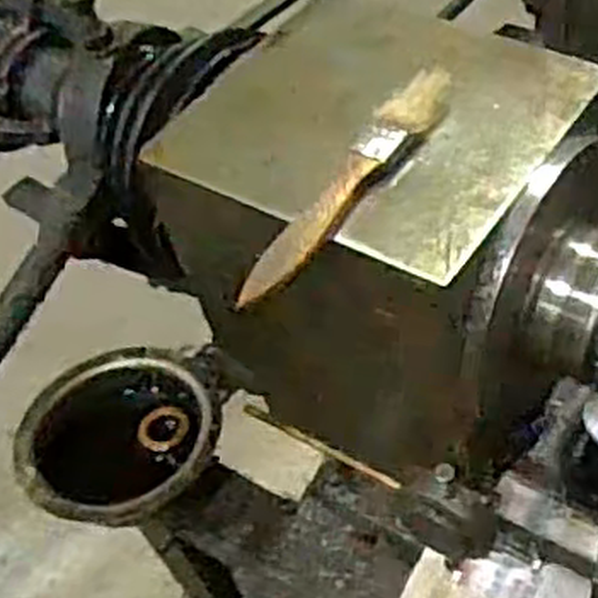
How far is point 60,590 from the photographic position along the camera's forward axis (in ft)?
4.891

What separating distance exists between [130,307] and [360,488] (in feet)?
3.869

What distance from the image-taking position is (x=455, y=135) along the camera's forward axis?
1.454 ft

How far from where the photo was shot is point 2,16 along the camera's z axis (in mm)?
635

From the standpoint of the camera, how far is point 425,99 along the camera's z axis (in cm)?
44.7

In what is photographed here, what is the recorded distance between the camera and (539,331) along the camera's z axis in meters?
0.448

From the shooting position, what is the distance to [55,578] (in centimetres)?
151.3

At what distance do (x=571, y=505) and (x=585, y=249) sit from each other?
0.144 metres

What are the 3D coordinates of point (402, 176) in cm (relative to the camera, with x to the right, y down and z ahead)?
(4.7, -5.4, 43.1)

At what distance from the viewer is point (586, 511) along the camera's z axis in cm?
48.9

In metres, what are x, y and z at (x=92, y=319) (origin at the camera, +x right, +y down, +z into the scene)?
(-0.345, 0.037, 1.754)

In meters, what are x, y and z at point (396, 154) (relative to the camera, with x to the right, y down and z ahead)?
(0.044, -0.064, 0.432)

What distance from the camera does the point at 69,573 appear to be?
1506 millimetres

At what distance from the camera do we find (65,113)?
57.9cm
